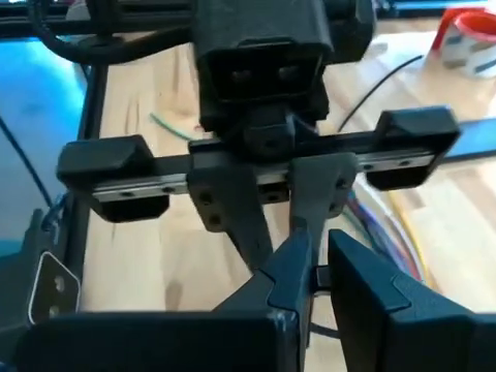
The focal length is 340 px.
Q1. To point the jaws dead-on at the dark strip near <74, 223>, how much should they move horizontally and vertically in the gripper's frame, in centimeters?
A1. Left by 17.7 cm, down by 6.2 cm

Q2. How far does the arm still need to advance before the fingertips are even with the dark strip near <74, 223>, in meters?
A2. Approximately 0.136 m

